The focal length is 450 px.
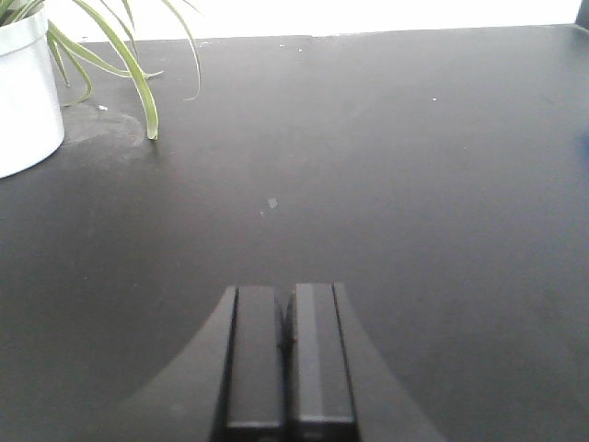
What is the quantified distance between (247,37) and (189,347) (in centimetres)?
74.1

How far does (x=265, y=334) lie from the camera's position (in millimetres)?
98

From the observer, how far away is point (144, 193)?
399mm

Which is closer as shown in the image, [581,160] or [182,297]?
[182,297]

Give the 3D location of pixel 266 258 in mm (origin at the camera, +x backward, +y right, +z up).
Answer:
(-325, -13, -40)

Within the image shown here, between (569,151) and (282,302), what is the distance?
320 mm

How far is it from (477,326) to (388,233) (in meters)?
0.094

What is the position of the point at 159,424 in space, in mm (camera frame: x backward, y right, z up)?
(-67, -18, -32)

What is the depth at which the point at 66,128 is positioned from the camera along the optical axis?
0.505 metres

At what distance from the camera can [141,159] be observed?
0.445 metres

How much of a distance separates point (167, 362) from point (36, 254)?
15.1cm

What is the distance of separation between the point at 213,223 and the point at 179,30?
0.521 m

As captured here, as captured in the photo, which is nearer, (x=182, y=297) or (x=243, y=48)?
(x=182, y=297)

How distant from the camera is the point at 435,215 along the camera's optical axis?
0.358 metres

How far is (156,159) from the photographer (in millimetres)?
445

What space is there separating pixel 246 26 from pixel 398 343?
641 millimetres

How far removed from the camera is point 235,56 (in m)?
0.686

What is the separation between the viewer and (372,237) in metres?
0.339

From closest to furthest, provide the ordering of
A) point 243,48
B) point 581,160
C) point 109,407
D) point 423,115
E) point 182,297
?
point 109,407 < point 182,297 < point 581,160 < point 423,115 < point 243,48

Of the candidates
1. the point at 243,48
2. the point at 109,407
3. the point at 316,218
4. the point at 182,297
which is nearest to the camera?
the point at 109,407

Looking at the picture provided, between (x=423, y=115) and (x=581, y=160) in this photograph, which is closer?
(x=581, y=160)

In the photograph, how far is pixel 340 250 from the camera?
32.9cm

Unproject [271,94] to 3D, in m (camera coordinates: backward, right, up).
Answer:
(-0.565, -0.015, 0.137)
